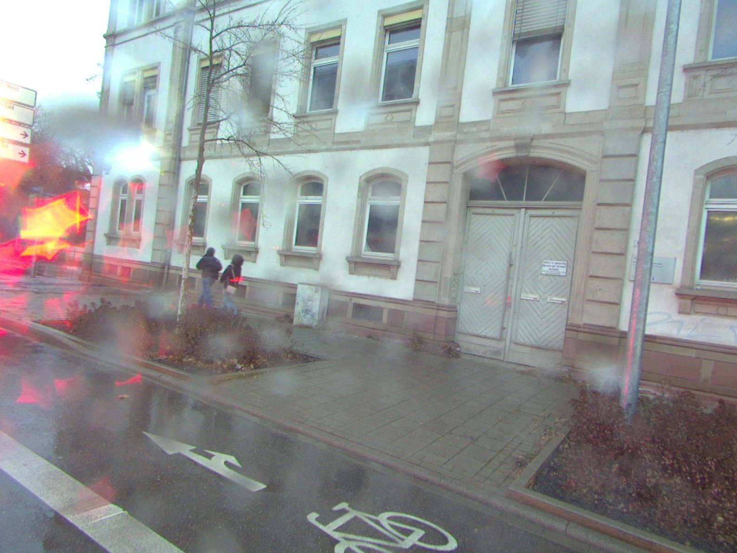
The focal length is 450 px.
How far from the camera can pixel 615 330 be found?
7.78 meters

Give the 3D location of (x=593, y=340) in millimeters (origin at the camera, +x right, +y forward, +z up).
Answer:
(4060, 7954, -1119)

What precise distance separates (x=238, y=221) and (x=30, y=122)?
23.4 ft

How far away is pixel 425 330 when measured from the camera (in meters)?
9.90

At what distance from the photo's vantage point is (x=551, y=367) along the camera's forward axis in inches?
347

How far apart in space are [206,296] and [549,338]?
28.8 ft

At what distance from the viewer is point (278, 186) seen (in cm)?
1300

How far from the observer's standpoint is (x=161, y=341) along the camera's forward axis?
725 cm

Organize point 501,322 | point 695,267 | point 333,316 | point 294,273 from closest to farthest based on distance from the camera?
point 695,267 < point 501,322 < point 333,316 < point 294,273

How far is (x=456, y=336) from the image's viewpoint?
10052mm

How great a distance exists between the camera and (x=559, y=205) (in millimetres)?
8978

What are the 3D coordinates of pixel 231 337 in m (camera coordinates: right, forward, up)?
(-2.39, 8.07, -1.03)

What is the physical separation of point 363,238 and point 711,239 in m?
7.14

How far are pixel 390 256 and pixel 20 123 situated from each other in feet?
40.6

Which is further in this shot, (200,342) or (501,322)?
(501,322)

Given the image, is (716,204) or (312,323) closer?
(716,204)

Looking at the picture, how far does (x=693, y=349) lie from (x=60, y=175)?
17.8 metres

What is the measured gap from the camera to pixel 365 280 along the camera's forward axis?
11.1m

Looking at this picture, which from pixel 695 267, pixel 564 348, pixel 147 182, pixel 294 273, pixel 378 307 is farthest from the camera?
pixel 147 182

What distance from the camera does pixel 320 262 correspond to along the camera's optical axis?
11901 mm

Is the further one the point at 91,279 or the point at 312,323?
the point at 91,279

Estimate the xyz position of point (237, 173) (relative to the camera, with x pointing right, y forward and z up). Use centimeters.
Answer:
(-392, 1407, 297)

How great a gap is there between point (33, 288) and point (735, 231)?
60.2 feet
